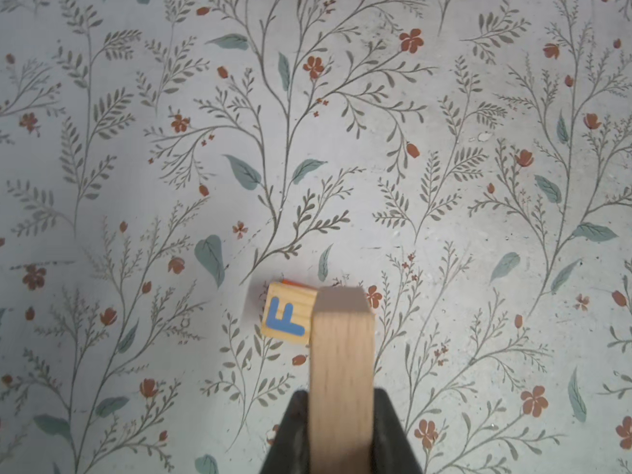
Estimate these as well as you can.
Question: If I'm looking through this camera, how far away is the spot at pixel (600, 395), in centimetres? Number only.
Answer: 20.2

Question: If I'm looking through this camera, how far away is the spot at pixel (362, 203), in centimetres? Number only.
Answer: 22.9

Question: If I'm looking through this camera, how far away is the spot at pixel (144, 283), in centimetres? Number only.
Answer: 24.0

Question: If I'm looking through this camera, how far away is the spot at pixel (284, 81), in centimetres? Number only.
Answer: 24.2

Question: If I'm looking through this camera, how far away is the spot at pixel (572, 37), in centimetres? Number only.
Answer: 22.1

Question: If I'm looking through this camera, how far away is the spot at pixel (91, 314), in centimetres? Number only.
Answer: 24.2

